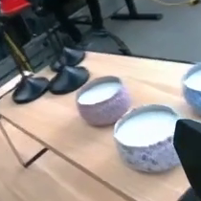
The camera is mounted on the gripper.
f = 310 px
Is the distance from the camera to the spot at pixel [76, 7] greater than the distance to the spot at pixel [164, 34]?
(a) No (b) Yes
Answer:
(b)
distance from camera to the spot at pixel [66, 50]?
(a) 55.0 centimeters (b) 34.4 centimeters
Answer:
(a)
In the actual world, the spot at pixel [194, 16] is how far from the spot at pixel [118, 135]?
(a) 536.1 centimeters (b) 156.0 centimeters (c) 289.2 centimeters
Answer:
(c)
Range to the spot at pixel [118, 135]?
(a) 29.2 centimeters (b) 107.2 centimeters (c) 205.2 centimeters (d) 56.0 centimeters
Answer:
(a)
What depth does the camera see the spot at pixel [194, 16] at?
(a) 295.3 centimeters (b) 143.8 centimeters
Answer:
(a)
